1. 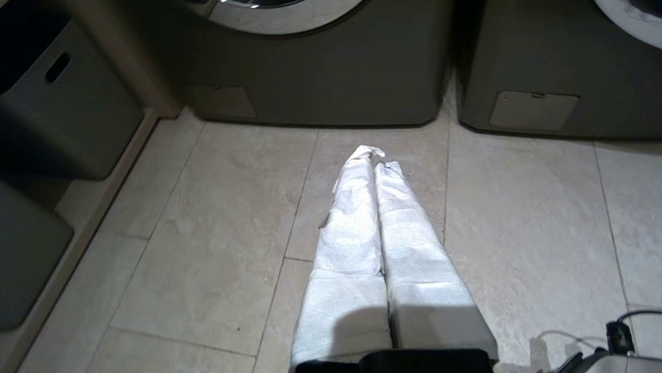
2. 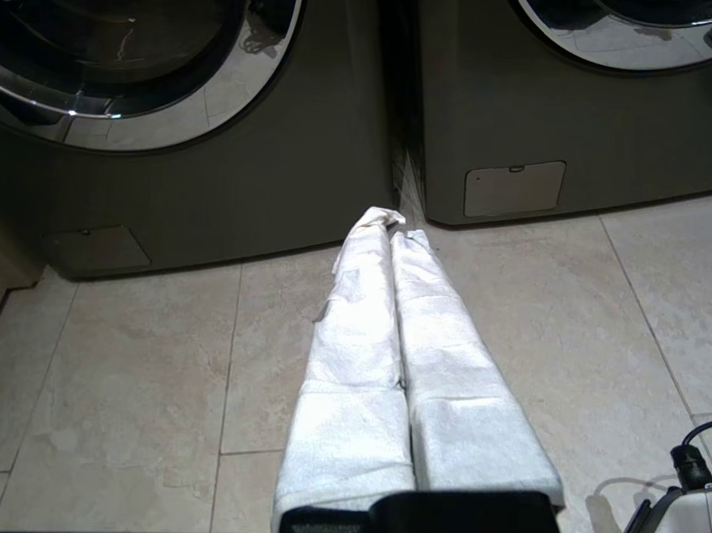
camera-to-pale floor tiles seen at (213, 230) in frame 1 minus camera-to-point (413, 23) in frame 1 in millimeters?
180 millimetres
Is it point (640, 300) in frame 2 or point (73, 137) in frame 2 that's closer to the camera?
Point (73, 137) in frame 2
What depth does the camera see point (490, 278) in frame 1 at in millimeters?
737 millimetres
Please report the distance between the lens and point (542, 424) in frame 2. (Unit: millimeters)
748 millimetres
